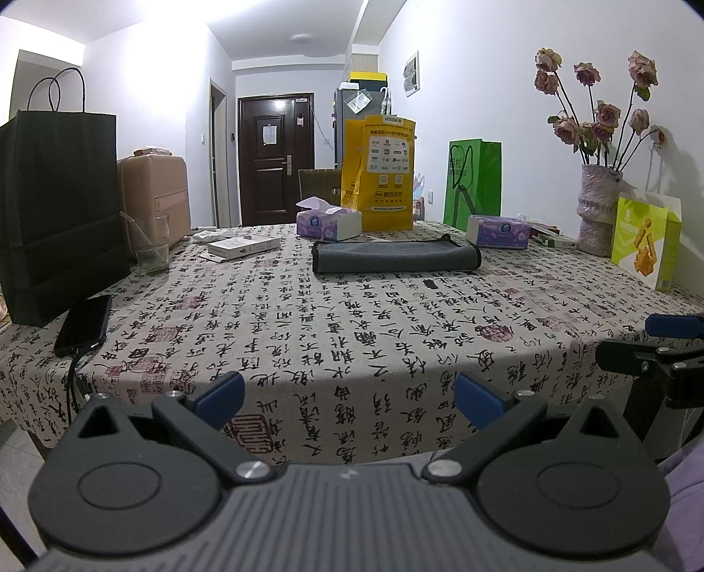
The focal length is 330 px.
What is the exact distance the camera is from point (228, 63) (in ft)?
11.64

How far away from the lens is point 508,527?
0.04 m

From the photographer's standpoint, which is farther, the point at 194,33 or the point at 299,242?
the point at 194,33

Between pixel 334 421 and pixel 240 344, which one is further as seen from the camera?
pixel 240 344

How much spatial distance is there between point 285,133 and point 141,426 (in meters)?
5.17

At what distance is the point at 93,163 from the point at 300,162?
4621mm

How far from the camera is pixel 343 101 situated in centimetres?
299.6

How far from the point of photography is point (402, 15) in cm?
219.6

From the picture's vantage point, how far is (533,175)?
1.08m

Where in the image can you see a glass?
(152, 244)

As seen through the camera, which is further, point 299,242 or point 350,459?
point 299,242

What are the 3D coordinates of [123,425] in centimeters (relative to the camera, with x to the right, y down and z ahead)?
(-5.8, 3.3, 6.4)

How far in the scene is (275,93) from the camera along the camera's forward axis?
166.68 inches

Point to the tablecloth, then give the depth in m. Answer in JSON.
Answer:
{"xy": [352, 326], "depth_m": 0.359}

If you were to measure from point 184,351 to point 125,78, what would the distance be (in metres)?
3.10

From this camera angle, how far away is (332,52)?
375.7cm

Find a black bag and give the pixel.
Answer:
[57, 211]

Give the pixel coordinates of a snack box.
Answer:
(647,242)

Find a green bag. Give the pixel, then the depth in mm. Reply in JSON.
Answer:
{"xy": [475, 185], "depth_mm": 819}

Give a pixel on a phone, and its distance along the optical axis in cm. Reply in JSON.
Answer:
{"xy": [84, 326], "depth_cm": 31.9}

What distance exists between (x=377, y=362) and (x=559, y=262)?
555mm

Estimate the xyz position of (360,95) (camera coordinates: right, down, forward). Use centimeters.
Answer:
(9.8, -205.7, 297.3)

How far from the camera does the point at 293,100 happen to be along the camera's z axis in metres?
4.36
